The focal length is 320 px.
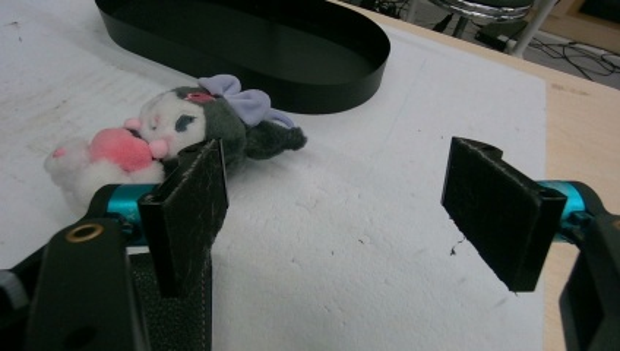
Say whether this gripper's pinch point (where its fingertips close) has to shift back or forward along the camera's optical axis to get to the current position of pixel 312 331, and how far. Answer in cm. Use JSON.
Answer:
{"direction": "forward", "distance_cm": 4.5}

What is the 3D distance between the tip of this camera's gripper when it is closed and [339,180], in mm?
111

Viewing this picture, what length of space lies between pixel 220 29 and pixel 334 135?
0.19 meters

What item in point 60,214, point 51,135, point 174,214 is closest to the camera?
point 174,214

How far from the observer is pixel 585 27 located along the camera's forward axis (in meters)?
2.02

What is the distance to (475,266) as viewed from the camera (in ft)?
0.62

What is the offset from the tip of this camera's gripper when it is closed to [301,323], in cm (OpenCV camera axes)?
(-1.3, 6.8, 4.7)

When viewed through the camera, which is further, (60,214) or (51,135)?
(51,135)

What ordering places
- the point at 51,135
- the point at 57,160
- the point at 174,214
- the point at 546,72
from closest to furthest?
the point at 174,214
the point at 57,160
the point at 51,135
the point at 546,72

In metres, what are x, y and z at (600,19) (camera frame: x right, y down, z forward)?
(1.825, -0.976, 1.991)

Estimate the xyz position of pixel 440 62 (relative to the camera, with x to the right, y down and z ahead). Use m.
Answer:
(0.144, -0.123, 0.346)

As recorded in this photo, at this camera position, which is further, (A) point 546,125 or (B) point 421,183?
(A) point 546,125

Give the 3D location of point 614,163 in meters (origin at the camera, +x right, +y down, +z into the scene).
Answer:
(0.273, -0.011, 0.283)

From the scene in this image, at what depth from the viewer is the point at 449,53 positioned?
362 millimetres

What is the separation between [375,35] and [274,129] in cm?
18.2

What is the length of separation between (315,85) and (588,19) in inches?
104.20

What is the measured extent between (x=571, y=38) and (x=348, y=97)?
259.1cm

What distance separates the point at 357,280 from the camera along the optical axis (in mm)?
177

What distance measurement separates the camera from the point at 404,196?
21.9 cm

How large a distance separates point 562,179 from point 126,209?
0.32 m

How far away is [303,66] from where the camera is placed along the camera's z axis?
297 mm

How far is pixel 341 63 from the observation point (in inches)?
12.18

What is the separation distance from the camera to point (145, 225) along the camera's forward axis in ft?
0.23

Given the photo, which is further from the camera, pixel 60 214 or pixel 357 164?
pixel 357 164

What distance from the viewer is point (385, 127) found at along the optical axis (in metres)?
0.26

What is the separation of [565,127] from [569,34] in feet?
7.89

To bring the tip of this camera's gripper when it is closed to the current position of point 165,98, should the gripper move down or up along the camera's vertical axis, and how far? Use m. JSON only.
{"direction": "up", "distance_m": 0.050}
